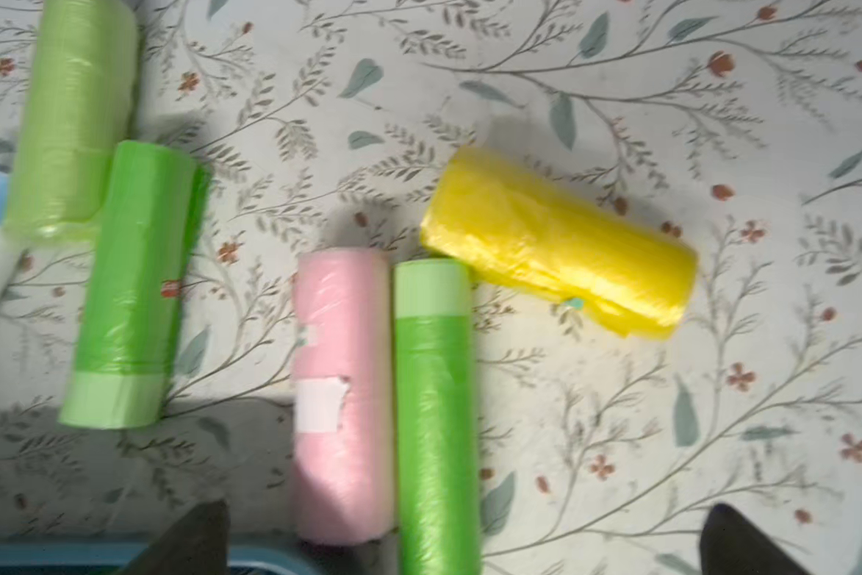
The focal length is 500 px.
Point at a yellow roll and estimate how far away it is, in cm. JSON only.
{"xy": [541, 243], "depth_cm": 24.4}
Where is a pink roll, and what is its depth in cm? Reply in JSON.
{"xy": [345, 481], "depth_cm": 23.0}
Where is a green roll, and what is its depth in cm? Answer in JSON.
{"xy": [438, 438], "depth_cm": 23.8}
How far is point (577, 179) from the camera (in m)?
0.294
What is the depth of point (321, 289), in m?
0.247
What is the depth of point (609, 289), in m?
0.239
